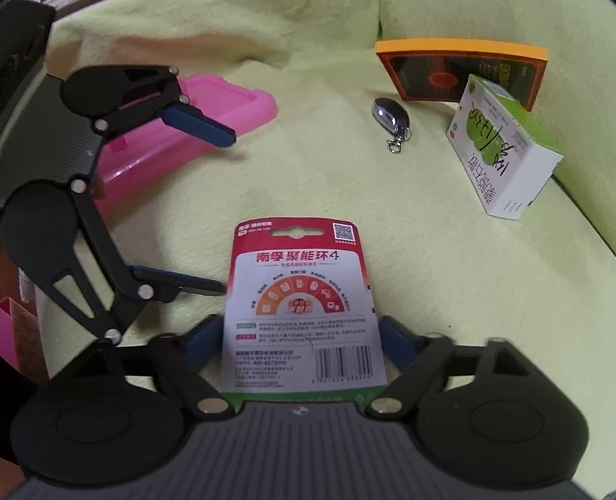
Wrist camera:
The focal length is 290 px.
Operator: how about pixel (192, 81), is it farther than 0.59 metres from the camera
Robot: No.
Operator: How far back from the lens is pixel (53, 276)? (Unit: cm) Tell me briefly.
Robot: In camera coordinates, pixel (53, 276) has a depth of 9.1 centimetres.
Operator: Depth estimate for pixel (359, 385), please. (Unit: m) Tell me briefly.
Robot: The estimated depth of pixel (359, 385) from the camera is 0.117 metres.
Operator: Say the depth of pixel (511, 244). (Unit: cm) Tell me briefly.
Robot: The z-distance from the camera to pixel (511, 244) is 20.2 centimetres.
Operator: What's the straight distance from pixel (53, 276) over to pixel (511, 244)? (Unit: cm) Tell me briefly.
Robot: Going straight from pixel (53, 276) to pixel (511, 244) covers 29.8 centimetres.
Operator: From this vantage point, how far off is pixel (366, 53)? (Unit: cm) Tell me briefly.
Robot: Pixel (366, 53) is at a depth of 45.4 centimetres.
